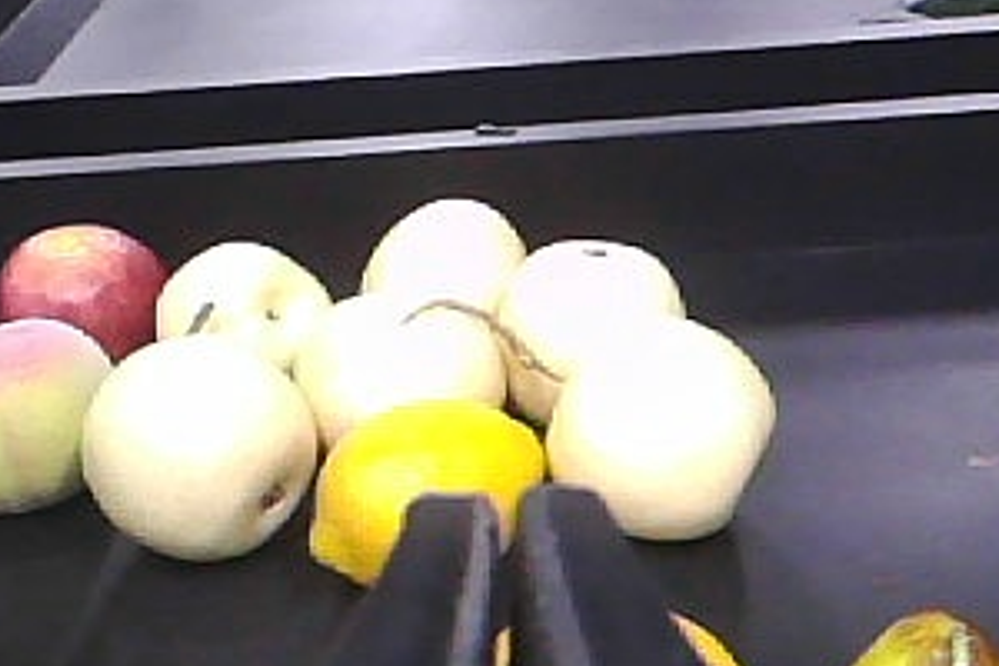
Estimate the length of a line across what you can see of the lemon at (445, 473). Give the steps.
Real size ≈ 8.5 cm
Edges: (314, 519), (537, 441)
Apparent size = √((537 - 314)² + (519 - 441)²) = 236 px
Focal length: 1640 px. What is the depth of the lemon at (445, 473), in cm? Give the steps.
Depth = focal length × real size / apparent size = 1640 × 8.5 / 236 = 59.1 cm
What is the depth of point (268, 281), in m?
0.70
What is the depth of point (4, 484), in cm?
64.6
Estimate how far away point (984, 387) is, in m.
0.70
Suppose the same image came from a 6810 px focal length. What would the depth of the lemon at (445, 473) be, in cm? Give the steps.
Depth = focal length × real size / apparent size = 6810 × 8.5 / 236 = 245.3 cm
